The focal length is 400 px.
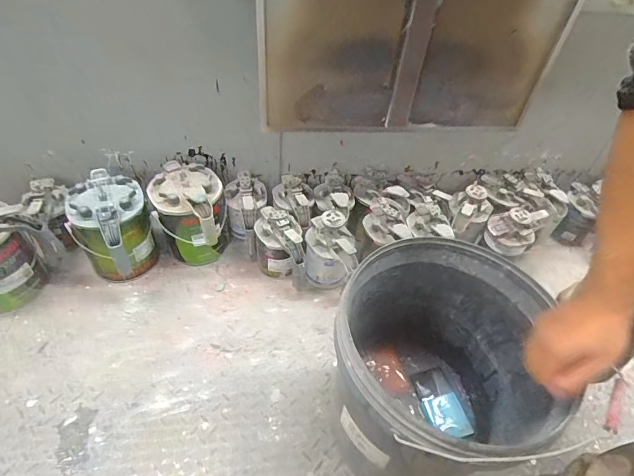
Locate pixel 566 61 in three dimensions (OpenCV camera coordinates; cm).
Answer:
(55.2, -39.0, 87.4)

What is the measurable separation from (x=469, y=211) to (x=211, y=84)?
718 millimetres

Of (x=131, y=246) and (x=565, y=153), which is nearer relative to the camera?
(x=131, y=246)

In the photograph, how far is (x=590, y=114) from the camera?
40.90 inches

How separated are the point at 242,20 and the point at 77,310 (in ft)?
2.42

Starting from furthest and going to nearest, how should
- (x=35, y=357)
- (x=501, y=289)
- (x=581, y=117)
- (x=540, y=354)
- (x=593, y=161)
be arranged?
1. (x=593, y=161)
2. (x=581, y=117)
3. (x=35, y=357)
4. (x=501, y=289)
5. (x=540, y=354)

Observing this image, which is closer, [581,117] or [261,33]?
[261,33]

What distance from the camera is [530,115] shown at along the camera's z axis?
1000 mm

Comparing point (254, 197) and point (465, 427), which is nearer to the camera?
point (465, 427)

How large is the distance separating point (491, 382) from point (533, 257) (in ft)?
2.03

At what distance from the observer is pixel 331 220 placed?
90.9 centimetres

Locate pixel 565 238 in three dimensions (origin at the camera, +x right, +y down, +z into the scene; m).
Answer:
(0.739, 0.002, 1.175)

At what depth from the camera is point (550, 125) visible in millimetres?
1045

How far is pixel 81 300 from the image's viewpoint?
0.92 metres

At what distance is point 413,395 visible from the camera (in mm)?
762

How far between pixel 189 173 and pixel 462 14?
0.68m

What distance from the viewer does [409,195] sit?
1034 mm

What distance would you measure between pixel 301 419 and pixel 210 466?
7.34 inches

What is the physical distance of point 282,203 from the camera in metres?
1.02

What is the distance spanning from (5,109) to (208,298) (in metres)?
0.63

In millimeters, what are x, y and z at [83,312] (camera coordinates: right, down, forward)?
(-533, 170, 903)

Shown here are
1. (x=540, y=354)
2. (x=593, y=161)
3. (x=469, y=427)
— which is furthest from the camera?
(x=593, y=161)

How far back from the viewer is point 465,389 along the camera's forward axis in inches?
30.55
